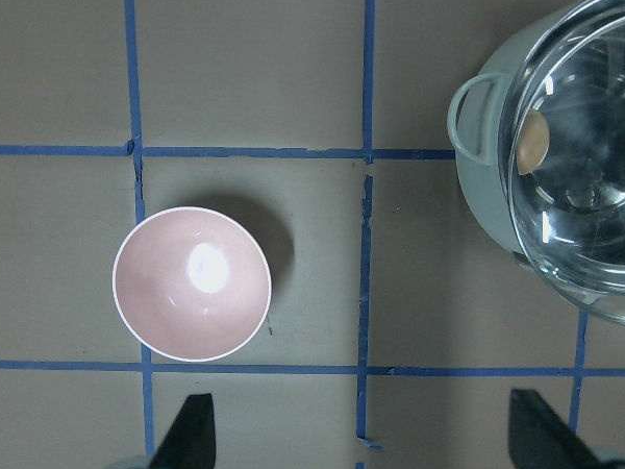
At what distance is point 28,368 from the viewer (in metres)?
0.546

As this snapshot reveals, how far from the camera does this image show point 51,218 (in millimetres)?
517

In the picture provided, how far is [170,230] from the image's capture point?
1.579ft

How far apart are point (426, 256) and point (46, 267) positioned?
40.9 centimetres

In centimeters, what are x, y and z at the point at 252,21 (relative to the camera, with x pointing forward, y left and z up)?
(48.0, 5.9, 21.2)

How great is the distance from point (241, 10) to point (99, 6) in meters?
0.141

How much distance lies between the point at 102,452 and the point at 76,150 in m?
0.343

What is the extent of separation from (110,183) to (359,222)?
26.4 cm

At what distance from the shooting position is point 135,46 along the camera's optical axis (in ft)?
1.597

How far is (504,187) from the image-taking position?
1.222 feet

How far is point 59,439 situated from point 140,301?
221mm

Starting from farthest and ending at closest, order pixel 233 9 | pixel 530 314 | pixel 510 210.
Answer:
pixel 530 314 → pixel 233 9 → pixel 510 210

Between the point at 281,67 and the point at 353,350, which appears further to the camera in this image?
the point at 353,350

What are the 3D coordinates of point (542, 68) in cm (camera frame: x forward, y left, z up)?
(35.9, -17.3, 12.5)

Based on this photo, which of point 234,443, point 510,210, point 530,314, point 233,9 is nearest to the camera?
point 510,210

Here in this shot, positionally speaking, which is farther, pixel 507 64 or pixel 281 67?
pixel 281 67

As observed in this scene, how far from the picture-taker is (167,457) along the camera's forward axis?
0.113 metres

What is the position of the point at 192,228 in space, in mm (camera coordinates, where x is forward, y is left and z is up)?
(492, 122, 6)

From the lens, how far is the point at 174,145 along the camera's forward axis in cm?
50.2

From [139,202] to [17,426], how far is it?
0.986ft

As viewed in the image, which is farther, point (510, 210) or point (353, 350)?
point (353, 350)

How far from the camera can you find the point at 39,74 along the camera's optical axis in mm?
493

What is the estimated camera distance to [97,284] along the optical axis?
528 millimetres
